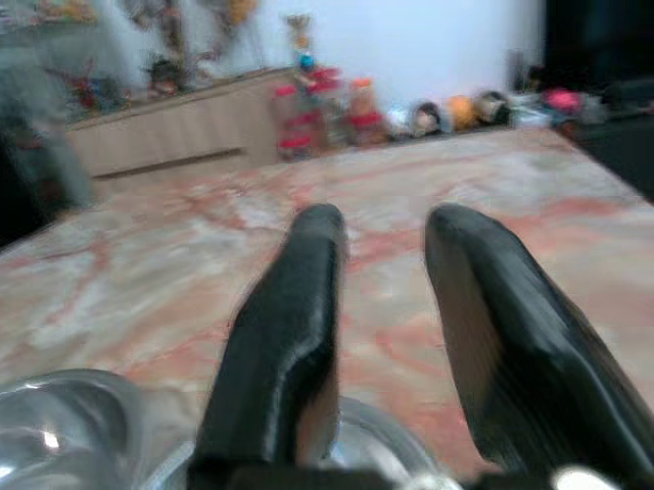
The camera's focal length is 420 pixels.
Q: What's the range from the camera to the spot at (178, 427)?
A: The spot at (178, 427) sits about 23.6 cm away.
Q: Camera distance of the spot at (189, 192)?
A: Roughly 76.8 cm.
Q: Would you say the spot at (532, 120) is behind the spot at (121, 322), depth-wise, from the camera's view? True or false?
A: true
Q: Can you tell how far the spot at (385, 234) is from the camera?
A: About 42.4 cm from the camera.
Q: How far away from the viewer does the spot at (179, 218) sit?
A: Close to 62.8 cm.
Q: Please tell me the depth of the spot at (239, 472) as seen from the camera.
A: The depth is 4.9 cm.
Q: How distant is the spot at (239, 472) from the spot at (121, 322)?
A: Straight line: 37.4 cm.
